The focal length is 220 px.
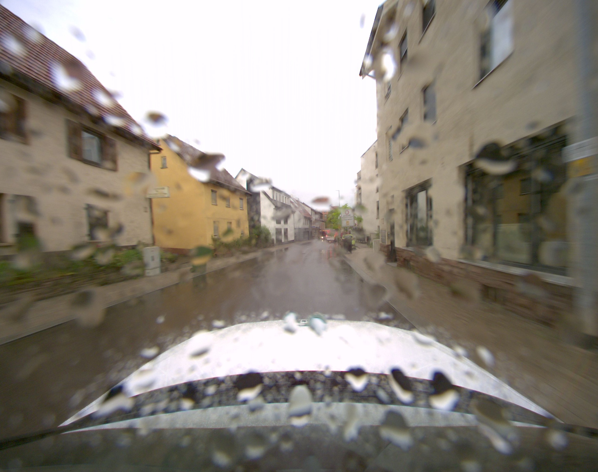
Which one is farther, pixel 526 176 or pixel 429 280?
pixel 429 280

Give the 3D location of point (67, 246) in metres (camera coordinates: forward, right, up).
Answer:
(7.06, -7.45, -0.37)

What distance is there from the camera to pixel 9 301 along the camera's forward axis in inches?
201

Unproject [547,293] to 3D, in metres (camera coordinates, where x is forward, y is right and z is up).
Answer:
(3.39, 3.70, -0.88)

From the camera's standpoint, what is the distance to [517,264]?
414 centimetres

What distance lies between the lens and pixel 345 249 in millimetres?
17680

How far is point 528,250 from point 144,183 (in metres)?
13.3

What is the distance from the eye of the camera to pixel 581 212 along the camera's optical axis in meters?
2.74

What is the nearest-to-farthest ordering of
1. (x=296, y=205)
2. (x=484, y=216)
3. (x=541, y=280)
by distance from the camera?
(x=541, y=280) < (x=484, y=216) < (x=296, y=205)

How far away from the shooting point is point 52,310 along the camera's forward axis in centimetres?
499

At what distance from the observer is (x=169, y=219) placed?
16779mm

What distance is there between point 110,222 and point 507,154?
39.9 ft

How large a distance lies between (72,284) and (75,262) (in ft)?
2.41

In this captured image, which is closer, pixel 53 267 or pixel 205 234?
pixel 53 267

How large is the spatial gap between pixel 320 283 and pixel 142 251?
24.3 ft

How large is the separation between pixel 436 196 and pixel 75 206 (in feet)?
37.3

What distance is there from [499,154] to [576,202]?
210 centimetres

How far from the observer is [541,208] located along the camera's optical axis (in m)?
3.78

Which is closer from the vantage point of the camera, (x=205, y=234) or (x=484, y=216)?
(x=484, y=216)

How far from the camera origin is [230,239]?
17232 millimetres

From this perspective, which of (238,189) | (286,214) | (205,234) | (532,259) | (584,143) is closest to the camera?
(584,143)

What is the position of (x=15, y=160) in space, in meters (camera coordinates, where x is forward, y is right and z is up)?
(5.91, -7.61, 1.92)

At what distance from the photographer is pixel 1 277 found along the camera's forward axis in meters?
5.02
